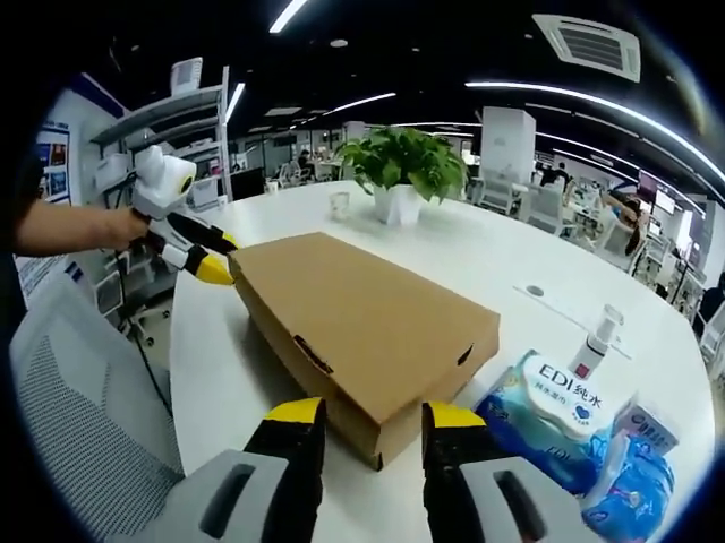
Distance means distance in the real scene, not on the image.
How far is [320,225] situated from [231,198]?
1493 mm

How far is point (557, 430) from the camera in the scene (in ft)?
0.390

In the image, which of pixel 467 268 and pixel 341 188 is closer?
pixel 467 268

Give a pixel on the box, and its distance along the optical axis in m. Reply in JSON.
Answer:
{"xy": [364, 322], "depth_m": 0.157}

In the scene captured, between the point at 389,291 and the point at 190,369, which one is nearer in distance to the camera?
the point at 389,291

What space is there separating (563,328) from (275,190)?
1.586m

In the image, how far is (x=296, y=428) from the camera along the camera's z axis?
77mm

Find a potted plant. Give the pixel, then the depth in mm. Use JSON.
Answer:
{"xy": [403, 170], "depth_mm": 576}

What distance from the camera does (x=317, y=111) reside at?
4790 millimetres

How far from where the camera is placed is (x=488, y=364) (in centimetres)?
25.8

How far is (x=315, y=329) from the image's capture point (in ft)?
0.494

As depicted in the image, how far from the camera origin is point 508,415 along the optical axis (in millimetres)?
155

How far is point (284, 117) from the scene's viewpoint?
16.145ft

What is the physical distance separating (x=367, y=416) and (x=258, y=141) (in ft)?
23.776

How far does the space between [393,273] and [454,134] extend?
6.811 metres

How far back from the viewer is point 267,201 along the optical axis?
1112mm

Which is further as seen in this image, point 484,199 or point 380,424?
point 484,199

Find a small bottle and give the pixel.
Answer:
(594,339)

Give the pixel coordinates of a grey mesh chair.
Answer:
(68,419)

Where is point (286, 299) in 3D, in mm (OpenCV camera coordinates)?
(-69, 6, 178)

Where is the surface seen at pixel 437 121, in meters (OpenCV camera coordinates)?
(1.654, -4.424, 4.925)
